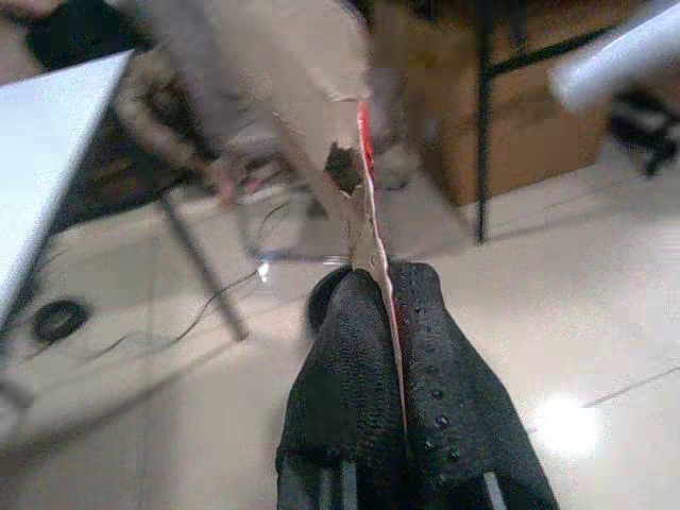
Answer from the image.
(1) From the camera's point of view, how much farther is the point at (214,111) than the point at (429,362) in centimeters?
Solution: 95.8
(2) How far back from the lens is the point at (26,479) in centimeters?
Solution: 93.6
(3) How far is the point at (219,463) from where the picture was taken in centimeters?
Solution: 89.3
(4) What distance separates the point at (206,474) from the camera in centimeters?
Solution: 88.3
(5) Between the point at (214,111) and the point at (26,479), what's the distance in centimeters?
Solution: 91.1
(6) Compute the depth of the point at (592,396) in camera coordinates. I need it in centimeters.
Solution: 86.5
